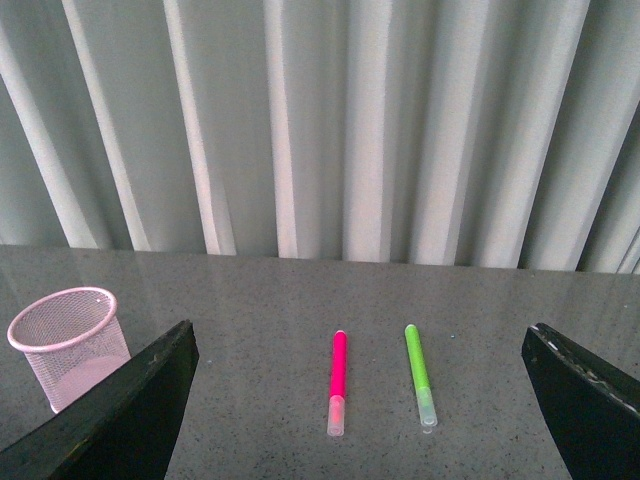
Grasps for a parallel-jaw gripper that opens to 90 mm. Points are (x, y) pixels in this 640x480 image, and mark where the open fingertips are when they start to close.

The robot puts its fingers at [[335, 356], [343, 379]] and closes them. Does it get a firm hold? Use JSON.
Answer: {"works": false, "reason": "too_narrow"}

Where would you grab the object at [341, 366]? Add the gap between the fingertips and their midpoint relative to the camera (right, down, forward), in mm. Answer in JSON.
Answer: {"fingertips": [[323, 366], [355, 369]], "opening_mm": 36, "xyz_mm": [22, 138, 446]}

